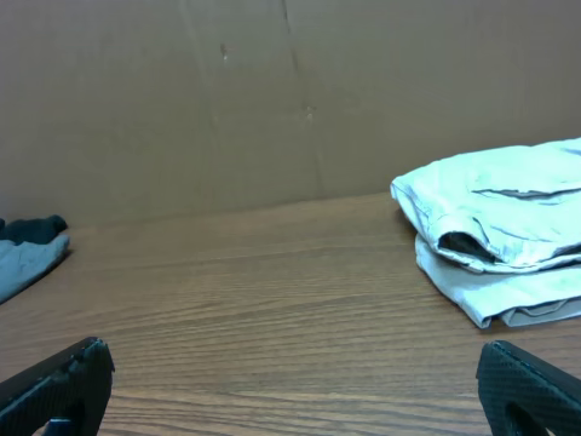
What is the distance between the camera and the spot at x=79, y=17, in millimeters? 575
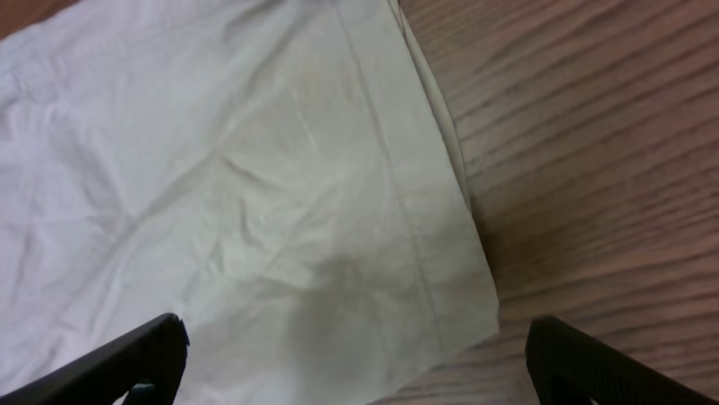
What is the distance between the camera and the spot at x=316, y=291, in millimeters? 216
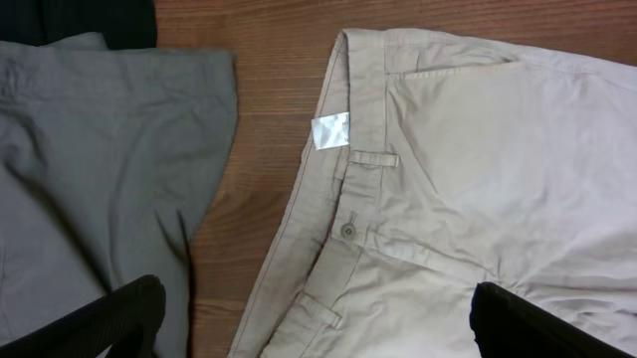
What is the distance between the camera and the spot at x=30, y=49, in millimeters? 340
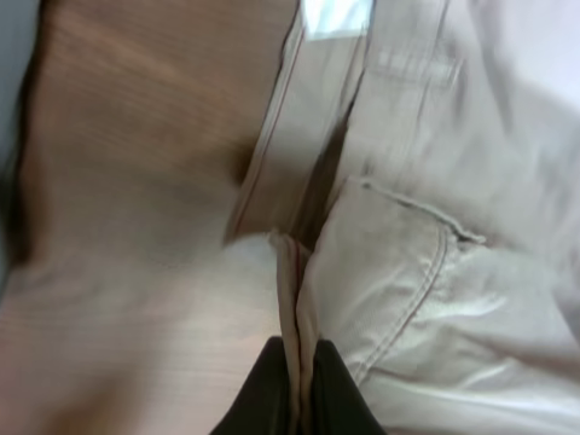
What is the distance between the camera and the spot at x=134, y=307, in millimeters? 283
